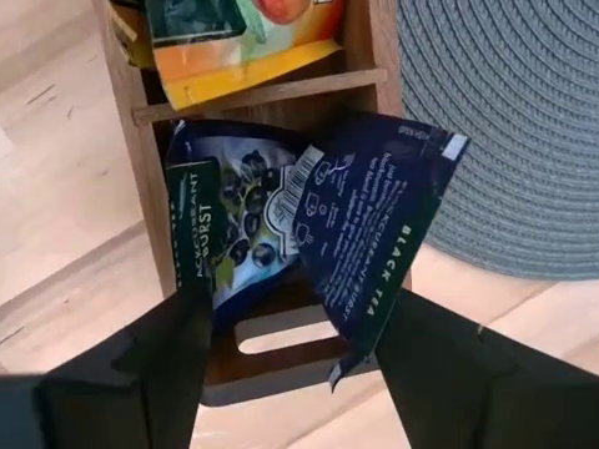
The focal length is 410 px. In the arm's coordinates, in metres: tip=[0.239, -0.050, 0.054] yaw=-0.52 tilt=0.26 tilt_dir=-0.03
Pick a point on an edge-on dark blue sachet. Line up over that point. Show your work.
Edge-on dark blue sachet: at (367, 185)
Spot straight below the gripper: (282, 286)
Error right in the picture: about 0.011 m
Error up in the picture: about 0.033 m
Picture right, in the arm's axes = (cos(yaw), sin(yaw)) = (cos(-0.52), sin(-0.52)) = (0.868, -0.497)
Picture up, in the arm's axes = (-sin(yaw), cos(yaw)) = (0.497, 0.868)
Move = error right * picture right + error up * picture up = 0.011 * (0.868, -0.497) + 0.033 * (0.497, 0.868) = (0.026, 0.023) m
Goal = tip + move = (0.239, -0.050) + (0.026, 0.023) = (0.265, -0.027) m
Length of the move = sqrt(0.026^2 + 0.023^2) = 0.035 m
Lined up before the move (within 0.02 m)? 0.035 >= 0.02, so no
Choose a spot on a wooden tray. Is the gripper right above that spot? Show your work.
Wooden tray: at (350, 80)
Spot straight below the gripper: (282, 286)
Error right in the picture: about 0.018 m
Error up in the picture: about 0.057 m
Picture right, in the arm's axes = (cos(yaw), sin(yaw)) = (cos(-0.52), sin(-0.52)) = (0.868, -0.497)
Picture up, in the arm's axes = (-sin(yaw), cos(yaw)) = (0.497, 0.868)
Move = error right * picture right + error up * picture up = 0.018 * (0.868, -0.497) + 0.057 * (0.497, 0.868) = (0.044, 0.041) m
Goal = tip + move = (0.239, -0.050) + (0.044, 0.041) = (0.283, -0.009) m
Length of the move = sqrt(0.044^2 + 0.041^2) = 0.060 m
Lined up (within 0.02 m)? 0.060 >= 0.02, so no
